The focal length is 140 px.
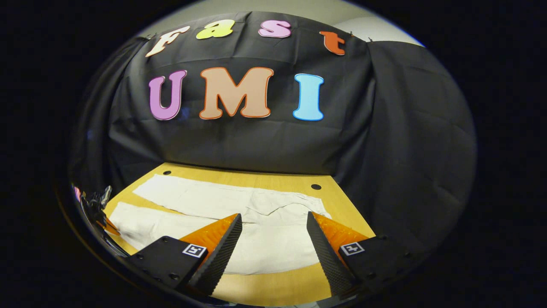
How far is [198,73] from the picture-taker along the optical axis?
0.470 m

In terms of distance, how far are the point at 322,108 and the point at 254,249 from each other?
0.760 metres

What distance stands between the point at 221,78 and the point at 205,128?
0.291 m

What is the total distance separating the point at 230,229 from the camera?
11.2 cm

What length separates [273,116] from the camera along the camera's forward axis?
64.4cm

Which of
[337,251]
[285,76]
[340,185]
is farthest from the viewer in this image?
[340,185]

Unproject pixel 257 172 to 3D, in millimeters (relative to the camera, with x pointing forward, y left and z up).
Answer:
(764, 91, -94)

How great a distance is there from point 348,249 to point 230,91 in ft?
2.277

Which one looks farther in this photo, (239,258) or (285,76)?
(285,76)

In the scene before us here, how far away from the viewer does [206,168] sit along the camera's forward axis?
708 millimetres

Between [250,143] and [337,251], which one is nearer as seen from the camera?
[337,251]

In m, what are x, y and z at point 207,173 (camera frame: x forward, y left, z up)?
(0.659, 0.355, -0.096)

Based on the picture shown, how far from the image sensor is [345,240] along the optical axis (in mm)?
81

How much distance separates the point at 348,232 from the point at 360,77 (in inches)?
38.15

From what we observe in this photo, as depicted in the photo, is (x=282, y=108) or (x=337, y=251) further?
(x=282, y=108)

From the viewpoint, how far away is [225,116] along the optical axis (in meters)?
0.606

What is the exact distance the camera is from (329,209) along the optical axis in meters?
0.492

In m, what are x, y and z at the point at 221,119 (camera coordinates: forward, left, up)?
(0.608, 0.258, 0.207)

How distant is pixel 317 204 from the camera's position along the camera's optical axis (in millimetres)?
520

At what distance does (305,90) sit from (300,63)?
190 mm

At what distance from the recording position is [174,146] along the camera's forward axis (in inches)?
24.37

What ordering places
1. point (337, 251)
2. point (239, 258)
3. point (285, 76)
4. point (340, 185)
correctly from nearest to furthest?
point (337, 251)
point (239, 258)
point (285, 76)
point (340, 185)

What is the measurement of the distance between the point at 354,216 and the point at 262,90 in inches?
29.67
